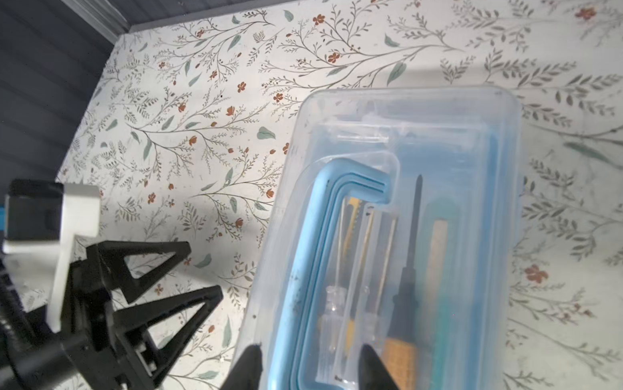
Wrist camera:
Prompt: Find how much deeper the spot at (121, 182) is than the spot at (242, 265) in this image. Use centimetres. Tell me briefly.
Response: 13.1 centimetres more distance.

Prompt: camera to the spot at (188, 123) distance pls
Use centimetres. Tell me briefly.
Response: 44.1 centimetres from the camera.

Prompt: How far is the spot at (391, 52) from where the picture was taken (centimetres)? Tell me briefly.
Response: Maybe 34.4 centimetres.

Prompt: Estimate how far from the lens the spot at (138, 114) is. Use centimetres. Tell me briefly.
Response: About 49.8 centimetres.

Prompt: Can you tell if the spot at (122, 334) is more than 40 centimetres away from the camera?
Response: no

